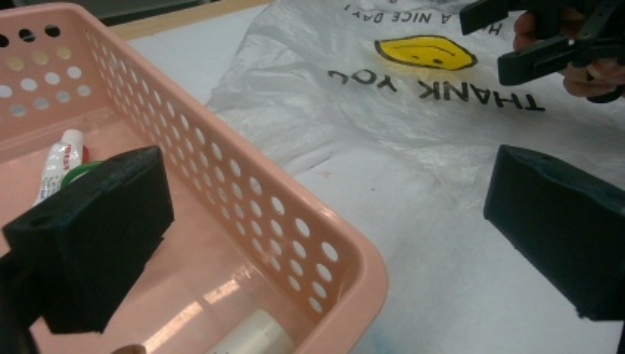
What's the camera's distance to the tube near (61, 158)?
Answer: 8.3 inches
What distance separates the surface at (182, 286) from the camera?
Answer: 7.0 inches
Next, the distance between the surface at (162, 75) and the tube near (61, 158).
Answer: 4.0 inches
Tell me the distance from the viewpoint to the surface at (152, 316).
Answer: 6.5 inches
